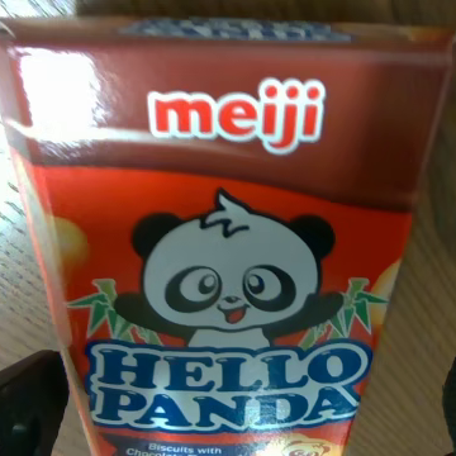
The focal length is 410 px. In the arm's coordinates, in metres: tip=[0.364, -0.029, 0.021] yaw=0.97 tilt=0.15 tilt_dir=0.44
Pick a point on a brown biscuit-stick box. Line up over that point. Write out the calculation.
Brown biscuit-stick box: at (219, 138)
Where the gripper would land: (248, 374)
Error right in the picture ≈ -0.004 m
Error up in the picture ≈ 0.059 m
Picture right, in the arm's axes = (cos(yaw), sin(yaw)) = (cos(0.97), sin(0.97)) = (0.565, 0.825)
Picture up, in the arm's axes = (-sin(yaw), cos(yaw)) = (-0.825, 0.565)
Move = error right × picture right + error up × picture up = -0.004 × (0.565, 0.825) + 0.059 × (-0.825, 0.565) = (-0.051, 0.030) m
Target = tip + move = (0.364, -0.029) + (-0.051, 0.030) = (0.313, 0.001) m
Length of the move = √((-0.051)² + 0.030²) = 0.059 m
Already lined up (within 0.02 m)? 0.059 ≥ 0.02, so no
